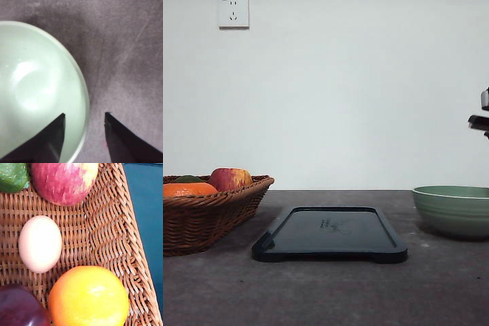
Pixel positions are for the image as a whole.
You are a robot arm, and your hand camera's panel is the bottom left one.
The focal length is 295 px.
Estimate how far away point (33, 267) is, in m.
0.293
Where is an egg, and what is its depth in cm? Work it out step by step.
Location: (40, 243)
Edge pixels: (40, 215), (40, 272)
Apparent span = 272 - 215 = 57 px
Actual span ~ 5.9 cm
Depth = focal length * actual span / apparent span = 295 * 5.9 / 57 = 30.5 cm
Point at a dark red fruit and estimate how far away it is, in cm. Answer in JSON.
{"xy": [6, 320], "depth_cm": 23.5}
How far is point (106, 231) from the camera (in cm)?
33.6
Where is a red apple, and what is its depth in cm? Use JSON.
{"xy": [65, 165], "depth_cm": 29.2}
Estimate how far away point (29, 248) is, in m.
0.289
